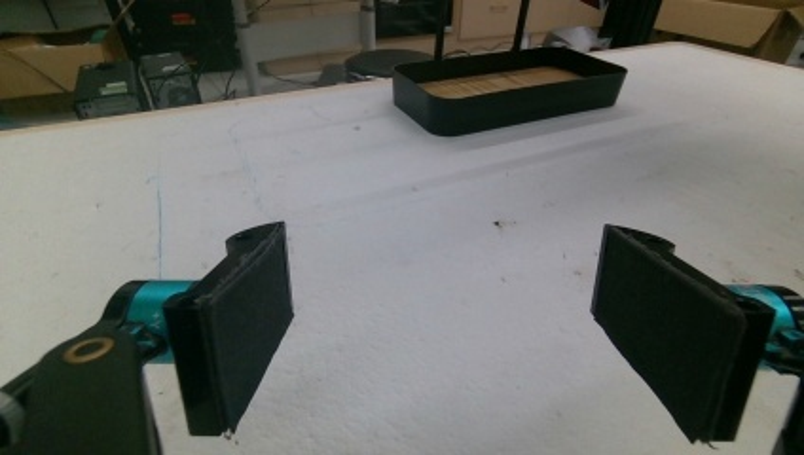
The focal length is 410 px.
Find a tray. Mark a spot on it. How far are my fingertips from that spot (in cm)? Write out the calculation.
Where the fingertips would meet: pixel (439, 251), depth ≈ 11.2 cm
Tray: pixel (537, 90), depth ≈ 33.2 cm
Ahead = object depth − fingertip depth = 33.2 − 11.2 = 22.0 cm
Right of the fingertips ≈ 10.1 cm
Down from the fingertips ≈ -11.8 cm
Distance = √(ahead² + right² + down²) = √(22.0² + 10.1² + (-11.8)²) = 26.9 cm
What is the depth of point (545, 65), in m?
0.444
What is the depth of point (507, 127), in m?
0.341
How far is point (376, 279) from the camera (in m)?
0.198
